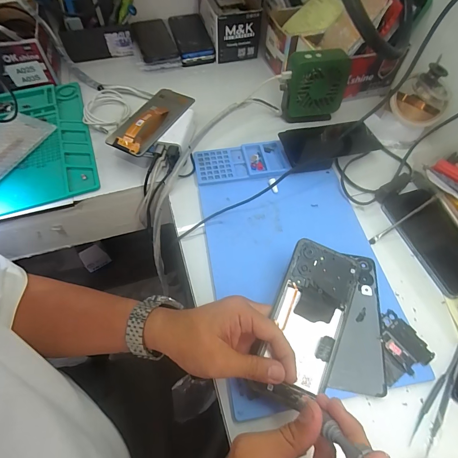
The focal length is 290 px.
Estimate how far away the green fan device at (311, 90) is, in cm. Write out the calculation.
Edge pixels: (316, 50), (316, 121)
Physical size across the line of sight ≈ 12.3 cm
Size in pixels = 121 − 50 = 71 px
Depth = focal length × physical size / size in pixels = 290 × 12.3 / 71 = 50.2 cm
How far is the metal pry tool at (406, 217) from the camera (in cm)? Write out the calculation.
Edge pixels: (369, 243), (436, 195)
Physical size across the line of sight ≈ 11.7 cm
Size in pixels = √((436 − 369)² + (243 − 195)²) = 82 px
Depth = focal length × physical size / size in pixels = 290 × 11.7 / 82 = 41.4 cm
